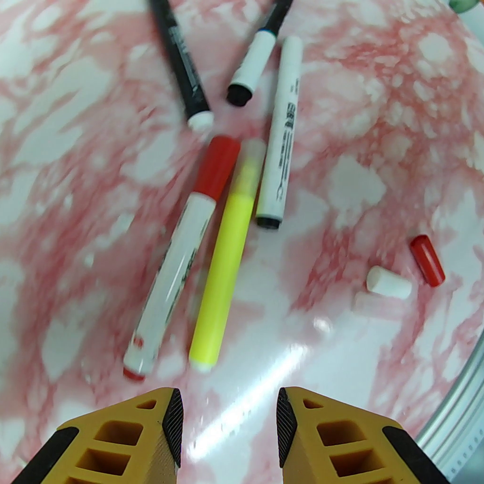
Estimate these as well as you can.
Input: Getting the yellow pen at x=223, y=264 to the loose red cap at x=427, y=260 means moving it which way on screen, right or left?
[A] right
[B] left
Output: A
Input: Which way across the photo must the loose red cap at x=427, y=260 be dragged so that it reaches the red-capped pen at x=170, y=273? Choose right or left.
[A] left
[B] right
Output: A
